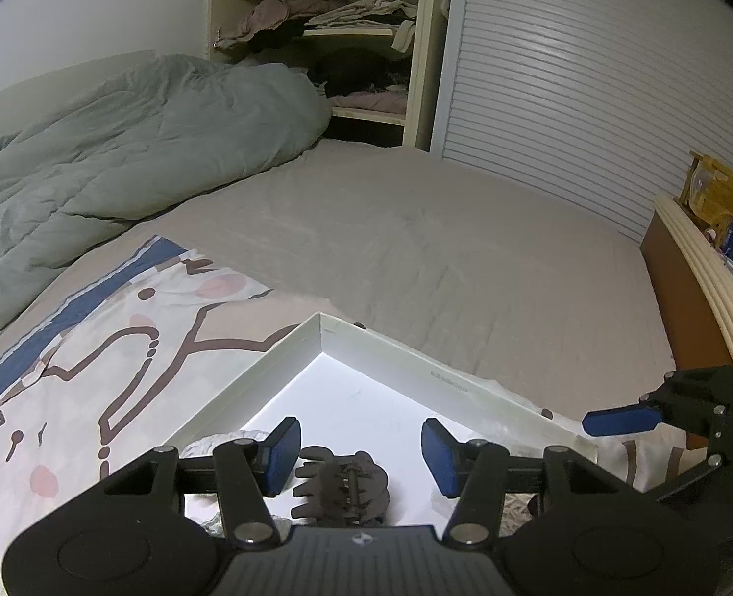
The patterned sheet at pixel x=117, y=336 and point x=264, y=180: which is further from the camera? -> Point x=264, y=180, I'd say.
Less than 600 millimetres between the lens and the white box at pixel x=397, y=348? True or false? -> True
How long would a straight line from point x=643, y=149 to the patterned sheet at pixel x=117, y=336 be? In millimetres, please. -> Looks like 1077 millimetres.
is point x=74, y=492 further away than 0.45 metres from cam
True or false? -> False
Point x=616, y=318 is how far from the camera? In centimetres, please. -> 46.5 centimetres, roughly.
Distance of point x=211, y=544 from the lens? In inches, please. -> Estimated at 1.9 inches.
